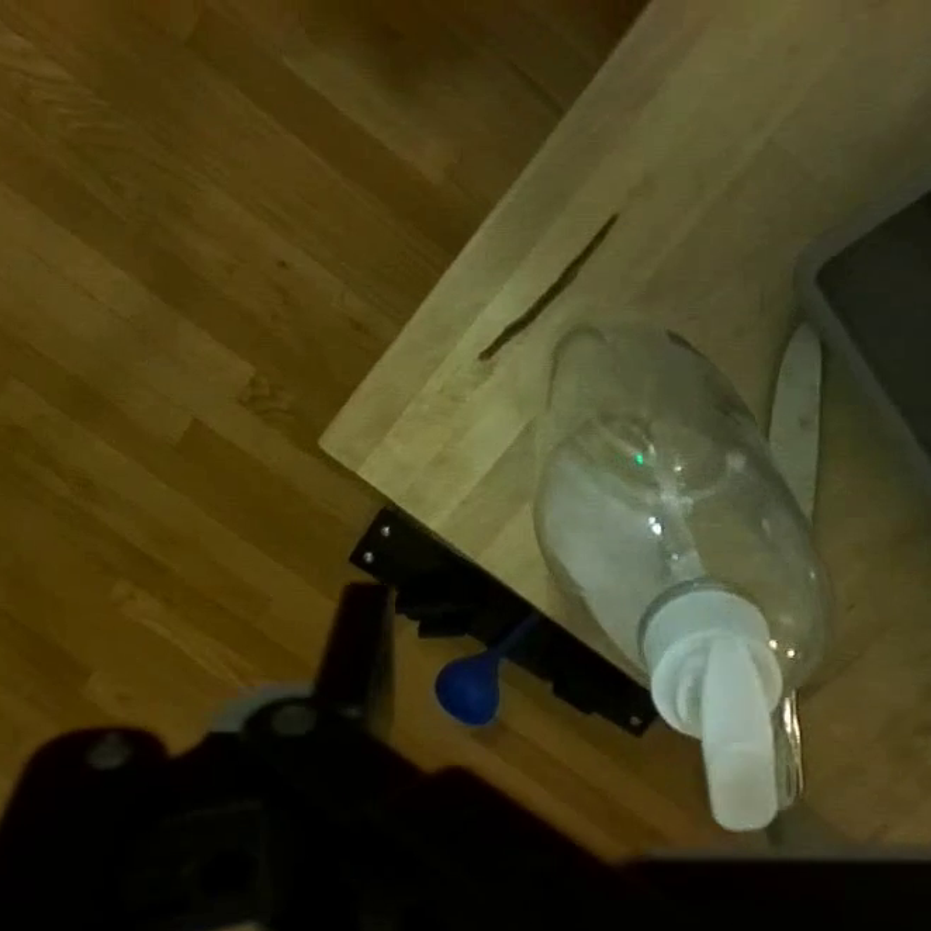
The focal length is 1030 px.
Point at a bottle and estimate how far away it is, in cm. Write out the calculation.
Location: (665, 515)
Edge pixels: (599, 624), (791, 496)
Span in pixels = sqrt((791 - 599)**2 + (624 - 496)**2) = 231 px
Actual span ~ 6.7 cm
Depth = focal length * actual span / span in pixels = 1030 * 6.7 / 231 = 29.9 cm
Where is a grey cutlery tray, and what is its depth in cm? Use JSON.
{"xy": [928, 304], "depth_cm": 42.1}
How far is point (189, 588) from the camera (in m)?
1.582
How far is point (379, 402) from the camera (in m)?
0.459
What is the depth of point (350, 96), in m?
1.268
